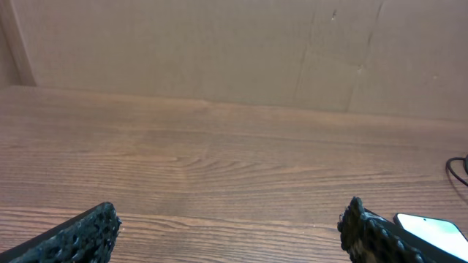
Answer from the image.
Q: How far is the phone from where the fingertips are? Report lengths in millimeters. No need to be exact.
A: 344
